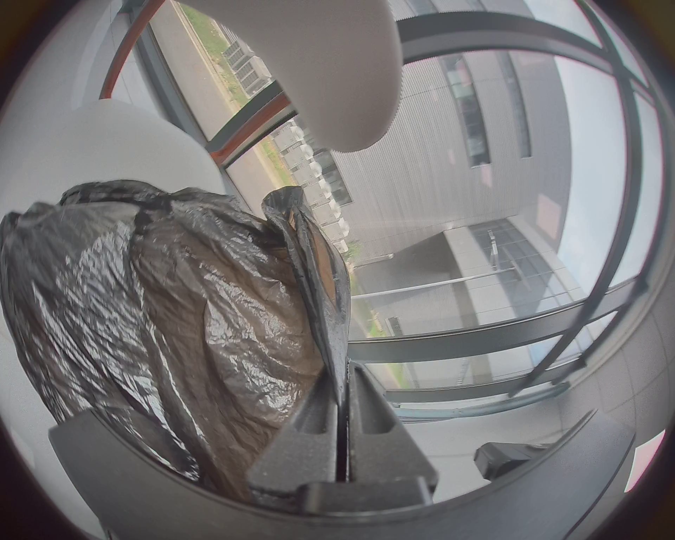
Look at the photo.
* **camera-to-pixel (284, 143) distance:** 58.1 centimetres.
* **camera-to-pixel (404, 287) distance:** 94.1 centimetres.
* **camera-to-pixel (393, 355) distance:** 116.6 centimetres.
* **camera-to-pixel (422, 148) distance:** 53.4 centimetres.
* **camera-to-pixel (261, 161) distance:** 64.4 centimetres.
